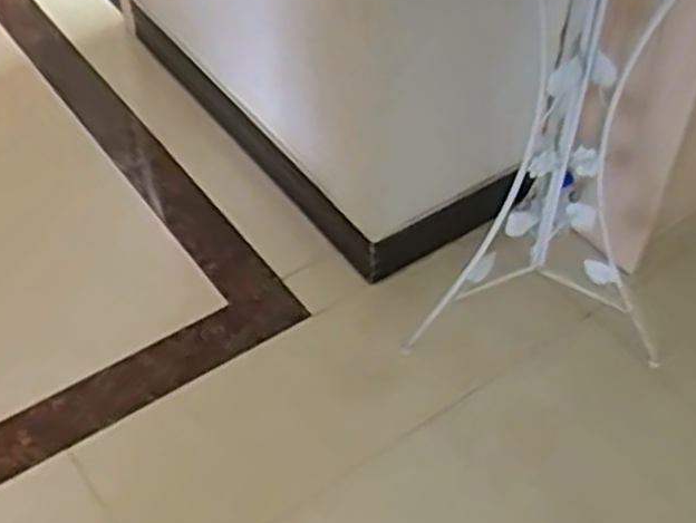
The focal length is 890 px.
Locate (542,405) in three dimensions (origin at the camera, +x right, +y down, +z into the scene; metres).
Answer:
(0.298, 0.220, 1.348)

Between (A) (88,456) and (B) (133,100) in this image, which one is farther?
(B) (133,100)

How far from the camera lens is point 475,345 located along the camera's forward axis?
1.404m

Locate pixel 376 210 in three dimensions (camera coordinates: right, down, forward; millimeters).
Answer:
(49, -85, 1494)

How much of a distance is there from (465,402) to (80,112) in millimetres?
999

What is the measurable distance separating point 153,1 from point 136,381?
81.6 cm

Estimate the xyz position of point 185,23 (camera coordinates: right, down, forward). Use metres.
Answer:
(-0.308, -0.452, 1.731)

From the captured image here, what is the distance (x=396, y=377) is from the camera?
54.39 inches

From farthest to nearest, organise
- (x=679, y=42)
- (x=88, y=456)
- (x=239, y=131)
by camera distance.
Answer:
(x=239, y=131)
(x=88, y=456)
(x=679, y=42)

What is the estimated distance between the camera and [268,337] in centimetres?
144.1

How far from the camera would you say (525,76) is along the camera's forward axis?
1184mm

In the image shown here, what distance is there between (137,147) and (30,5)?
1.859 ft

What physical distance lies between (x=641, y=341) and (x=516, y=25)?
570mm

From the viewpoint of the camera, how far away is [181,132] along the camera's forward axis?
6.072 feet

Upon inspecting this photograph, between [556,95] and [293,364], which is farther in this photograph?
[293,364]

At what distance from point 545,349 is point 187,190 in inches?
28.34

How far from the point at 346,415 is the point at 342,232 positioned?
32.6cm

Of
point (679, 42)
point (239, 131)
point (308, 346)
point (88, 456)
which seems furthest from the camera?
point (239, 131)

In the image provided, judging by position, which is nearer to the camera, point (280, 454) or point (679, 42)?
point (679, 42)

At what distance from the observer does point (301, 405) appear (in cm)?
136.3

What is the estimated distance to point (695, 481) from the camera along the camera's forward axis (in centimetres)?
125.0

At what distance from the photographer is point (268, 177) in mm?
1692

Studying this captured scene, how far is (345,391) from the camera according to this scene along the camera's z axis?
1376mm
